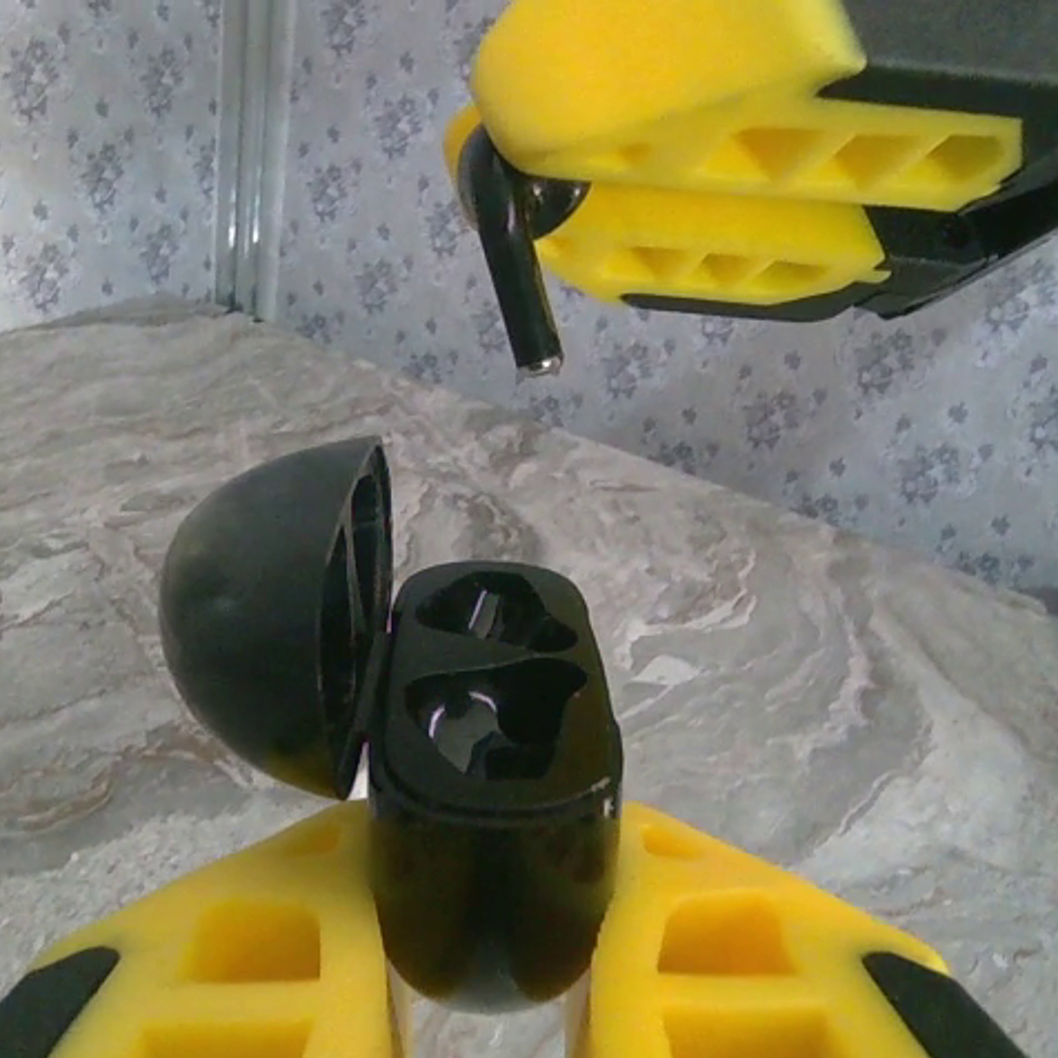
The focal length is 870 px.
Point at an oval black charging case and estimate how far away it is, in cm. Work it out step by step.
Location: (470, 683)
Opposite edges: (244, 474), (599, 922)
Apparent size = sqrt((599 - 244)^2 + (922 - 474)^2) = 572 px
Real size: about 4.5 cm
Depth = focal length * real size / apparent size = 870 * 4.5 / 572 = 6.8 cm
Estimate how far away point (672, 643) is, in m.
0.442
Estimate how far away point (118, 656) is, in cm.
36.3
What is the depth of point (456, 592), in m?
0.082
